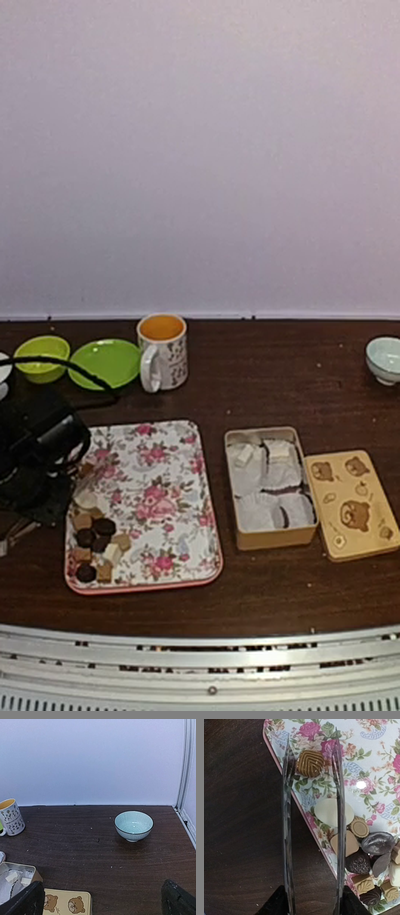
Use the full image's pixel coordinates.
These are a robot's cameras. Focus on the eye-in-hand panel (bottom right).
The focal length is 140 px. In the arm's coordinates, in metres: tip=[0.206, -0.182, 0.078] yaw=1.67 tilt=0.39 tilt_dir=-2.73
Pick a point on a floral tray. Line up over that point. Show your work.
Floral tray: at (382, 768)
Going straight down, the gripper lands at: (320, 861)
Error right in the picture ≈ 0.071 m
Error up in the picture ≈ 0.111 m
Picture right, in the arm's axes = (cos(yaw), sin(yaw)) = (cos(1.67), sin(1.67)) = (-0.099, 0.995)
Picture up, in the arm's axes = (-sin(yaw), cos(yaw)) = (-0.995, -0.099)
Move = error right * picture right + error up * picture up = 0.071 * (-0.099, 0.995) + 0.111 * (-0.995, -0.099) = (-0.117, 0.060) m
Goal = tip + move = (0.206, -0.182) + (-0.117, 0.060) = (0.089, -0.122) m
Distance to move = sqrt((-0.117)^2 + 0.060^2) = 0.131 m
Lined up already (within 0.02 m)? 0.131 >= 0.02, so no
